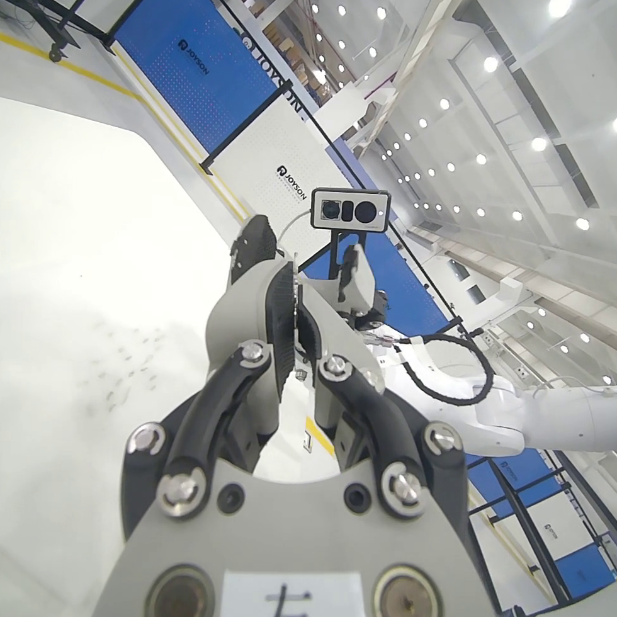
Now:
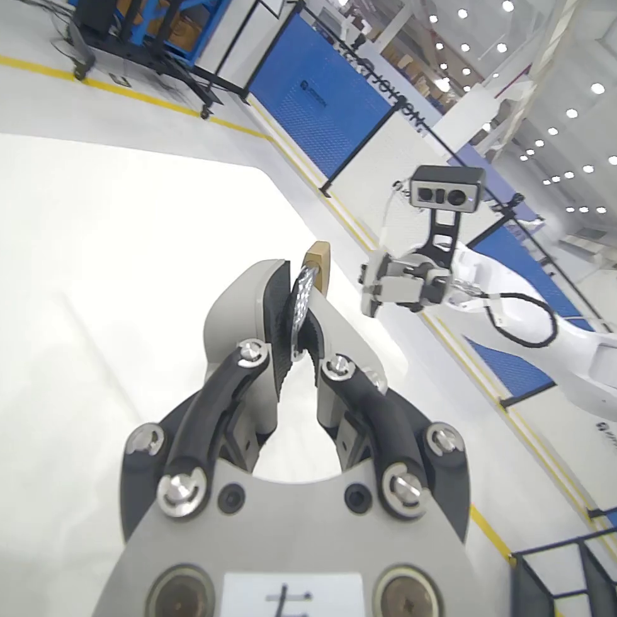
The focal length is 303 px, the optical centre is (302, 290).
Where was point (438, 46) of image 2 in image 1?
[318, 37]
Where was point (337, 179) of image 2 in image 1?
[219, 156]
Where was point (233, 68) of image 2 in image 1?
[95, 7]
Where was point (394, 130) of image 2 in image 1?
[278, 113]
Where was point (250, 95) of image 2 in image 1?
[116, 43]
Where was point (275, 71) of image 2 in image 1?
[147, 21]
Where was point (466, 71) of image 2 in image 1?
[341, 68]
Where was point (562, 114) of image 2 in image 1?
[415, 123]
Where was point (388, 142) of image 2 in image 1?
[272, 125]
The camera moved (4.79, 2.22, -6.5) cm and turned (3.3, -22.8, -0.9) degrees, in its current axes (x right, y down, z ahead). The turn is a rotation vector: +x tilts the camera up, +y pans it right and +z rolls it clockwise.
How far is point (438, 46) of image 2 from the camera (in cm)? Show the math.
In image 1: (318, 37)
Lens distortion: too large to triangulate
Depth ≈ 601.1 cm
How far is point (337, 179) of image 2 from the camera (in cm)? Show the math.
In image 1: (219, 156)
Lens distortion: small
With the camera's turn undone = (219, 156) rotated by (-3.3, 22.8, 0.9) degrees = (344, 179)
Parallax in x = 344 − 337 = 7 px, too small to triangulate
Depth ≈ 311.7 cm
